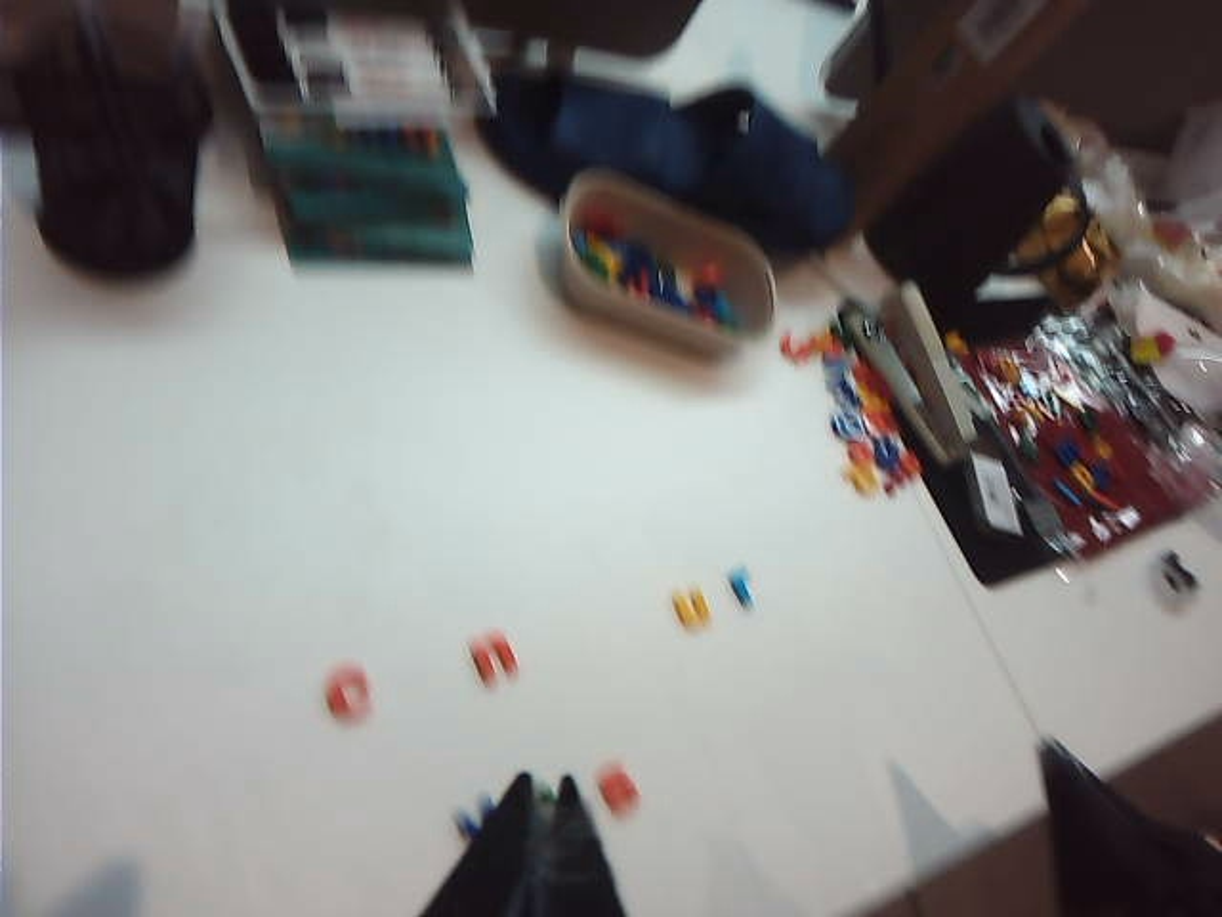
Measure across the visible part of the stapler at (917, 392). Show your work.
True size ≈ 15.8 cm
Endpoints: (880, 308), (949, 463)
Apparent size = √((949 − 880)² + (463 − 308)²) = 170 px
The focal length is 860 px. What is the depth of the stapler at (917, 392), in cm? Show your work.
Distance from the camera = focal length × true size / apparent size = 860 × 15.8 / 170 = 79.9 cm
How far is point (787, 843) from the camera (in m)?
0.540
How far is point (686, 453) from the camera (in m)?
0.660
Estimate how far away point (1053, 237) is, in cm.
99.3
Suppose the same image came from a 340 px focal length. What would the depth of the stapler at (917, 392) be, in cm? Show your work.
Distance from the camera = focal length × true size / apparent size = 340 × 15.8 / 170 = 31.6 cm
